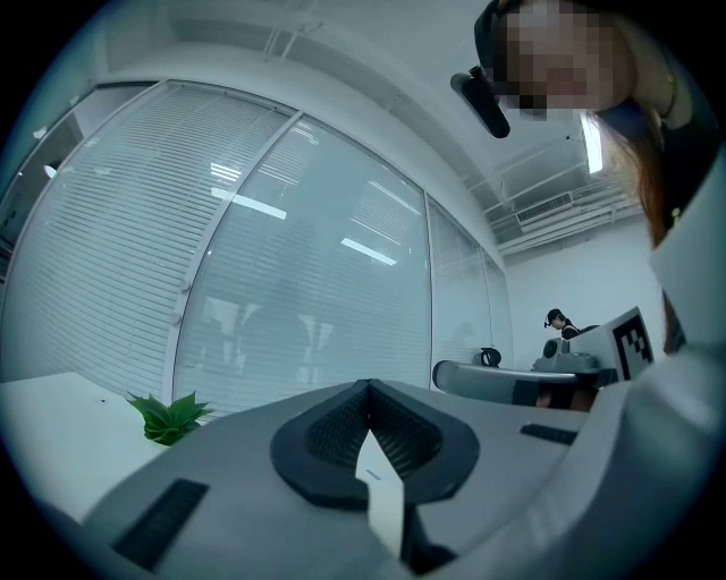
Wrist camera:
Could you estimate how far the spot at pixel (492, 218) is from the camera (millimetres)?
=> 2191 mm.
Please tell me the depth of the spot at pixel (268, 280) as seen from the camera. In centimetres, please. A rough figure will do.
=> 50 cm.
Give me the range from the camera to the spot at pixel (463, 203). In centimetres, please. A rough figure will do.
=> 165 cm.
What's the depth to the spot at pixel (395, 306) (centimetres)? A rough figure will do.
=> 78 cm.
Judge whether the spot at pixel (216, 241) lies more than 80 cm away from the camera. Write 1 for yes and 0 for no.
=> 0
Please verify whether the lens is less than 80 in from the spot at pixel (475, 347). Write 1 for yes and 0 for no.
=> 1
